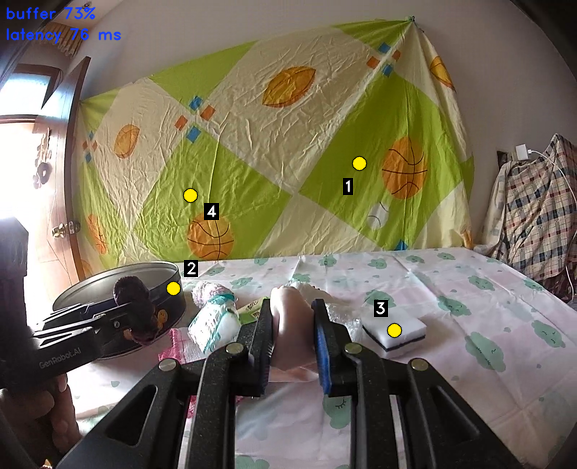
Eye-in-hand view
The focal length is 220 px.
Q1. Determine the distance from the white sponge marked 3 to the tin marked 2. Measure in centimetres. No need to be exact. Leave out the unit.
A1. 31

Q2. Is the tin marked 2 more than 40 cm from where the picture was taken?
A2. no

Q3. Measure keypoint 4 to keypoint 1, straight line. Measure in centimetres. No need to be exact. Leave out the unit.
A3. 46

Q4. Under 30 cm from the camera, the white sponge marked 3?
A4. yes

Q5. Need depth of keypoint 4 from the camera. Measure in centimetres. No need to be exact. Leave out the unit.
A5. 56

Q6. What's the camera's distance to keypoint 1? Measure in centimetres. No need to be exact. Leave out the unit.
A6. 51

